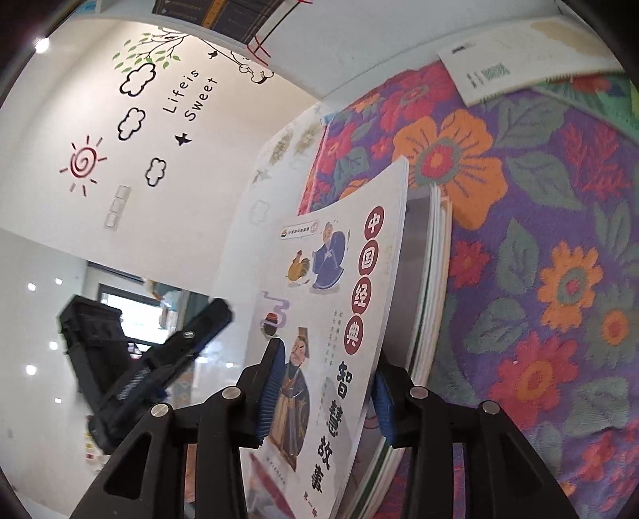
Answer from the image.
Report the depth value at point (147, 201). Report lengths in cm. 105.1 cm
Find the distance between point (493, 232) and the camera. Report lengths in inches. 4.3 in
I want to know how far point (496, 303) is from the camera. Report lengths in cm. 10.0 cm
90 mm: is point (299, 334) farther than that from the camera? Yes
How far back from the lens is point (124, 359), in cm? 17.7 cm
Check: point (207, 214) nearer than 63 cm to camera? No
